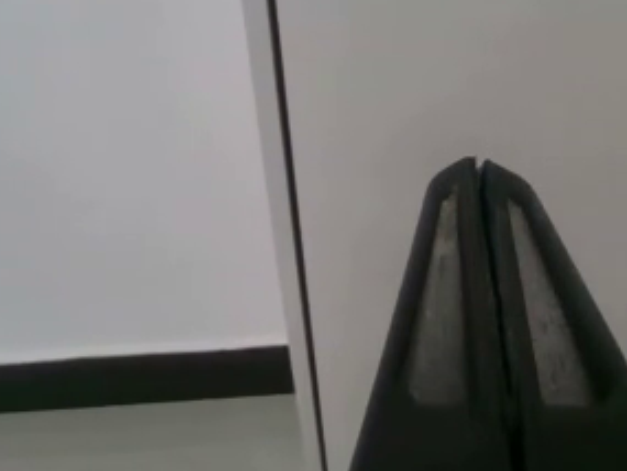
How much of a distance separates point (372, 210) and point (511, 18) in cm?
10.1

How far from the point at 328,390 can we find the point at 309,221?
0.11 m

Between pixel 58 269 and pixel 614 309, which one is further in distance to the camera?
pixel 58 269

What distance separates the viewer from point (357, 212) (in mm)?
319

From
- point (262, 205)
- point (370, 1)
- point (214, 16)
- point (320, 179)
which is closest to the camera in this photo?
point (370, 1)

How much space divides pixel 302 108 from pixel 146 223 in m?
0.44

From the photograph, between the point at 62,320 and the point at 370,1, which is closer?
the point at 370,1

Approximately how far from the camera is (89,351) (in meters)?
0.80

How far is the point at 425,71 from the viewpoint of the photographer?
0.915 feet

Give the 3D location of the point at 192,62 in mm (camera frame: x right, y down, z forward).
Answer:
(-95, -139, 600)

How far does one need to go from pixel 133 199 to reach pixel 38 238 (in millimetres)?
103

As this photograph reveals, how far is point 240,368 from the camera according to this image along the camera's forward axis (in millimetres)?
800

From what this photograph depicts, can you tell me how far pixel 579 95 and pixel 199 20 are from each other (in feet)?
1.20

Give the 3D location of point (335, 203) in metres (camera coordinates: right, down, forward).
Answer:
(0.010, -0.014, 0.316)

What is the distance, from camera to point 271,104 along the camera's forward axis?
282mm

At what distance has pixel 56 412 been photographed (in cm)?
84.1

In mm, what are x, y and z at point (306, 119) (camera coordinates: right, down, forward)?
(-2, -46, 289)

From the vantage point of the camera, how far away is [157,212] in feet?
2.27

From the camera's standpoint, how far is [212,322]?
2.544 ft

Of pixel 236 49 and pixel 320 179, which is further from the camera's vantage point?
pixel 236 49

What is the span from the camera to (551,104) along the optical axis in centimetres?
29.0

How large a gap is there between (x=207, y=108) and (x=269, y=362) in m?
0.30

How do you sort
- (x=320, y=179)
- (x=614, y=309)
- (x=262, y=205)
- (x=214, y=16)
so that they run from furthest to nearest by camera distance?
(x=262, y=205) > (x=214, y=16) > (x=614, y=309) > (x=320, y=179)
